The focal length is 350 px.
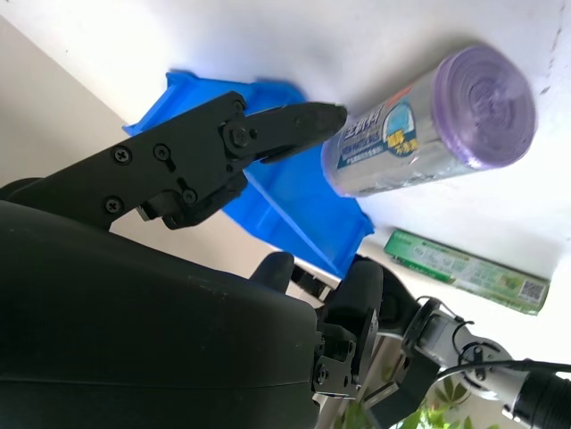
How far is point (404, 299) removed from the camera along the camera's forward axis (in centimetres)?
44.9

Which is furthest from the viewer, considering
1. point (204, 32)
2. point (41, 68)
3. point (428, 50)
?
point (41, 68)

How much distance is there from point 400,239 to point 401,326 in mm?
125

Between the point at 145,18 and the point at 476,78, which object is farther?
the point at 145,18

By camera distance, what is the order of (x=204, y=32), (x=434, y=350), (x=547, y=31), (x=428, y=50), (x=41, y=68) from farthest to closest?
(x=41, y=68)
(x=434, y=350)
(x=204, y=32)
(x=428, y=50)
(x=547, y=31)

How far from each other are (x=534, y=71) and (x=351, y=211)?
0.821ft

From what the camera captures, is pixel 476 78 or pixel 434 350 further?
pixel 434 350

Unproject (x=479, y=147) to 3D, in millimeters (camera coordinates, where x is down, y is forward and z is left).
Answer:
(-27, 139, -75)

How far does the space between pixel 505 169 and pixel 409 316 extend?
0.894 feet

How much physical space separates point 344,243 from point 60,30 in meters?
0.418

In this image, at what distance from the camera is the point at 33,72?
60.4 centimetres

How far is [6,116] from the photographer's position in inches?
24.25

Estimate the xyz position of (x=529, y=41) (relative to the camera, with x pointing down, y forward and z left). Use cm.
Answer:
(-6.9, 13.8, -9.4)

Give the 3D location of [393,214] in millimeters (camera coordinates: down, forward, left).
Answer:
(-1, 366, -105)

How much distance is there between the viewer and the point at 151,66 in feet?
1.178

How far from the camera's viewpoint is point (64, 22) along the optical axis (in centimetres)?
38.2

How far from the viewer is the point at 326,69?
21.6 centimetres

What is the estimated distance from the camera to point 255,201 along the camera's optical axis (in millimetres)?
448

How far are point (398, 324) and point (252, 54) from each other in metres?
0.360

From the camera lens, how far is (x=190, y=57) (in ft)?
0.976

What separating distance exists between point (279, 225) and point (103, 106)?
473 millimetres

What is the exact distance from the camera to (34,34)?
0.481 meters

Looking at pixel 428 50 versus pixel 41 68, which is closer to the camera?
pixel 428 50
